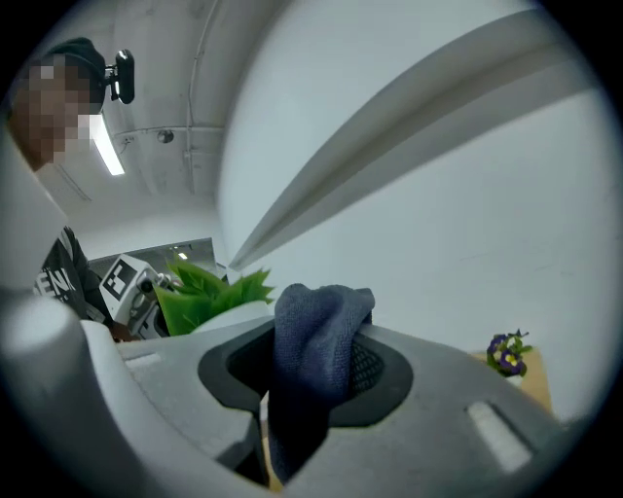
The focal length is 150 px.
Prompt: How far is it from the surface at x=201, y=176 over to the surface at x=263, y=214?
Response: 2.543 m

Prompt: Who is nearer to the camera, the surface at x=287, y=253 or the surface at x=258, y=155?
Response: The surface at x=258, y=155

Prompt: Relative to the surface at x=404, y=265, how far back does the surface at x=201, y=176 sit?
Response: 1.814 m

